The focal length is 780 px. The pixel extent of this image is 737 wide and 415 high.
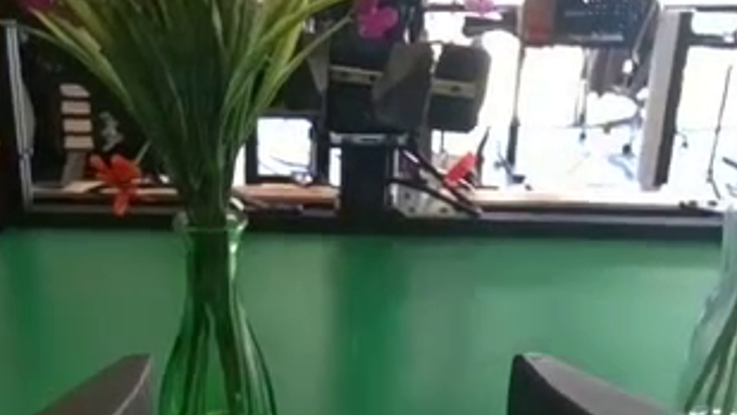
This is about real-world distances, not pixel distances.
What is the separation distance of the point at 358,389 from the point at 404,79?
22.1cm

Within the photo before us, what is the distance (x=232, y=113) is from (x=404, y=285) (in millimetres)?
326

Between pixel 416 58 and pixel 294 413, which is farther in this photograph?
pixel 416 58

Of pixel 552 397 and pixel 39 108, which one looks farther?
pixel 39 108

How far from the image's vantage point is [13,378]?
0.458 meters

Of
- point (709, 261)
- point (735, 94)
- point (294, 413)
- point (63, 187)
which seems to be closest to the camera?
point (294, 413)

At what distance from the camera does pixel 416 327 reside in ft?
1.833

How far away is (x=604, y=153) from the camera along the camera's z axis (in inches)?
171.24

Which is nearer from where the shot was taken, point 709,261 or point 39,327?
point 39,327

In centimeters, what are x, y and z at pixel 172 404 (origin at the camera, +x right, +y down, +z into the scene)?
(-10.4, 10.4, 39.5)

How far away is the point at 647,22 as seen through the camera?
13.248 feet

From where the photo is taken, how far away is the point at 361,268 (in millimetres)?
681

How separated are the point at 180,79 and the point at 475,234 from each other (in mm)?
487

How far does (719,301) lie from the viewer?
422 millimetres

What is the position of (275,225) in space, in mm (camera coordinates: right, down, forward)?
(-96, 18, 781)

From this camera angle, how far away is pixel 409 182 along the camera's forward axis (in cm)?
77.0

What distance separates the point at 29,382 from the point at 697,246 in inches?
23.80

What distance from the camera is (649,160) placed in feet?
13.252

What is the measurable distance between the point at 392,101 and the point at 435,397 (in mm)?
211

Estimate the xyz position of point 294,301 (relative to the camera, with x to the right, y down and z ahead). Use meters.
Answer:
(-0.059, 0.074, 0.601)

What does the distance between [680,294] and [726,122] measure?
4.183 metres

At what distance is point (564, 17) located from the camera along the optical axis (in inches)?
162.46

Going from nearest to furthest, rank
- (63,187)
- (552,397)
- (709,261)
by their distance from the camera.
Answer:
(552,397), (709,261), (63,187)
